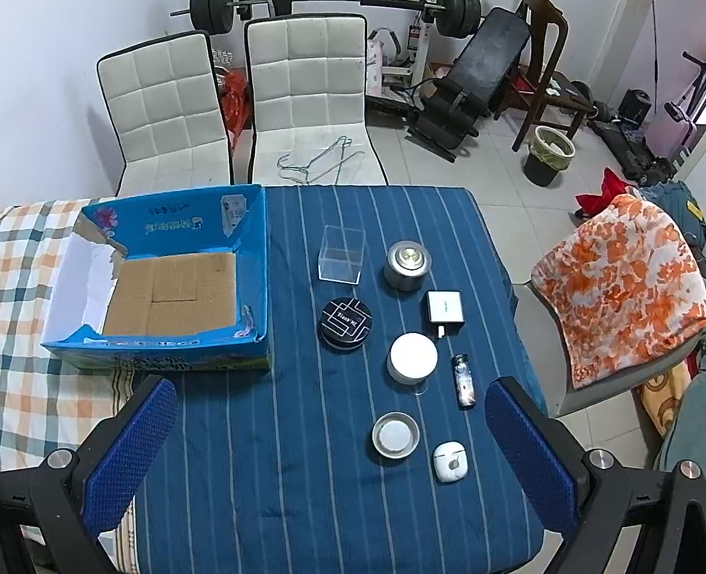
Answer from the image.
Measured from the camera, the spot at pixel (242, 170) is 1252 mm away.
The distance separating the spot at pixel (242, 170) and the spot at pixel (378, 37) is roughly 1366 mm.
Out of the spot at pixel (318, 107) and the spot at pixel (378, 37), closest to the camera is the spot at pixel (318, 107).
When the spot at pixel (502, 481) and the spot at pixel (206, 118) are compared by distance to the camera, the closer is the spot at pixel (502, 481).
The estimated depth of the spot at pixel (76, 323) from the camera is 466 mm.
